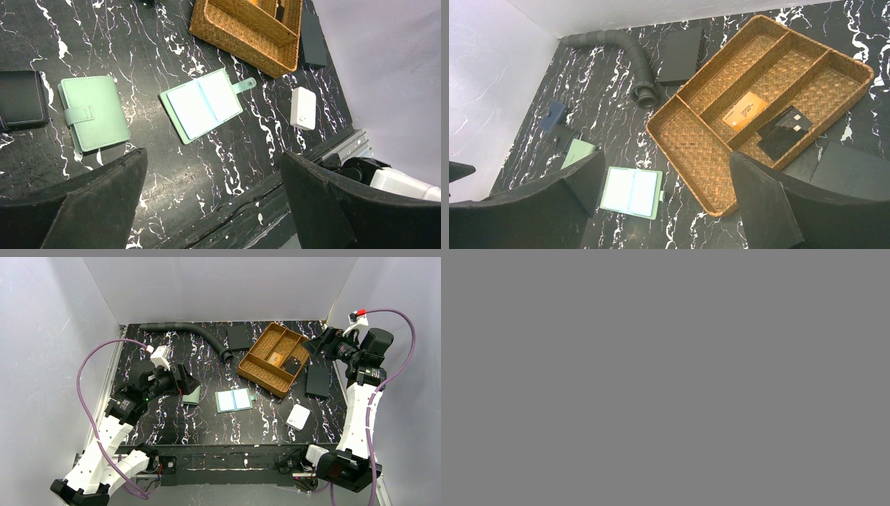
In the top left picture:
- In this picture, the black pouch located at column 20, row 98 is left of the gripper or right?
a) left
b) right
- a
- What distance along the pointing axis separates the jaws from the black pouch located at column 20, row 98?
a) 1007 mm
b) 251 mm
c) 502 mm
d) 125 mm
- d
